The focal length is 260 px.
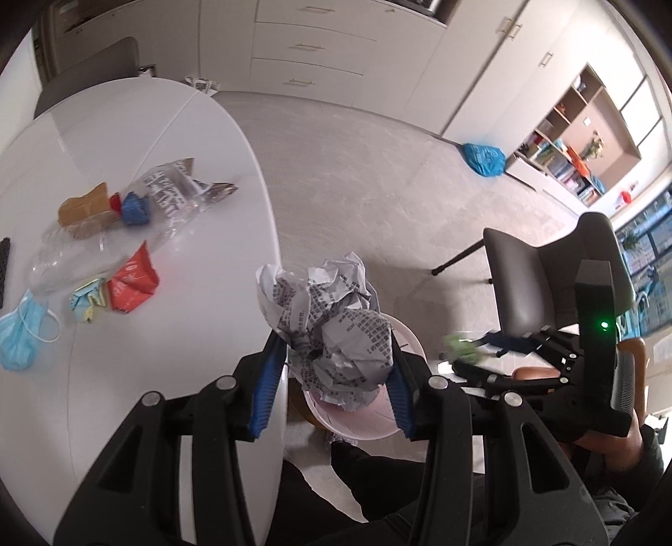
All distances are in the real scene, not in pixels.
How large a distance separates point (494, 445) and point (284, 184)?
1.34 meters

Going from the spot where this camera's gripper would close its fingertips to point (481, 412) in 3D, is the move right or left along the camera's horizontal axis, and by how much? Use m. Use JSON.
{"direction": "right", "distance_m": 0.048}

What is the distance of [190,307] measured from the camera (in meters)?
0.22

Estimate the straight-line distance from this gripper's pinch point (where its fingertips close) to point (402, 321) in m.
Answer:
1.04

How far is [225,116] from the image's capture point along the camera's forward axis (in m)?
0.34

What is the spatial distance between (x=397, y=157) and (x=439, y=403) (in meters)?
1.77

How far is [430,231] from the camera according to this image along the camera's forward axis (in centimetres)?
136.7

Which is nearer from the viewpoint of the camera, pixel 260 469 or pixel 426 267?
pixel 260 469

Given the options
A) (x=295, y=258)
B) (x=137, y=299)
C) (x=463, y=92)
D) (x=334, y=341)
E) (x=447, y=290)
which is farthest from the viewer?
(x=463, y=92)

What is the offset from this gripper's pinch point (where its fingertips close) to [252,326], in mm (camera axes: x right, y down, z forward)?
(-74, 14, 102)

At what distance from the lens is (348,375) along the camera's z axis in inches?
3.79

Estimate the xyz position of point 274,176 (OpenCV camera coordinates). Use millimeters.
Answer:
(-295, -515, 1260)

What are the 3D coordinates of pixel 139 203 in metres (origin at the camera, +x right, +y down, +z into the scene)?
(-0.207, -0.077, 0.216)

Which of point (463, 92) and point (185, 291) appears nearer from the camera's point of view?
point (185, 291)

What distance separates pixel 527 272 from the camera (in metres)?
0.81

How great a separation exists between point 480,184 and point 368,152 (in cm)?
99.8

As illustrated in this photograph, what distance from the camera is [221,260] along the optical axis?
25.1 centimetres

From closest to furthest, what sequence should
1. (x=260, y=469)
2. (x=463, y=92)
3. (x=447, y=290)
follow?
(x=260, y=469) < (x=447, y=290) < (x=463, y=92)

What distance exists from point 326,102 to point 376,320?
2.08 metres

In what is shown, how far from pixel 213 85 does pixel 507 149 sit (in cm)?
255.0

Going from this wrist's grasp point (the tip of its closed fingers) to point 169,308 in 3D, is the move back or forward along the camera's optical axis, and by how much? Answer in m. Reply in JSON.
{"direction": "forward", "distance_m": 0.087}

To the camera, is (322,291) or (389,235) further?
(389,235)

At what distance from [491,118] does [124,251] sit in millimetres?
2390

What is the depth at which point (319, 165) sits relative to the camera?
1.37 meters

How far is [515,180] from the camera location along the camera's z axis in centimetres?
204.5

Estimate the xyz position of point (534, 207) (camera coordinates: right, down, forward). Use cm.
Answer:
(206.7, -68.2, 196.0)

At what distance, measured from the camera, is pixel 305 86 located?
4.915 ft
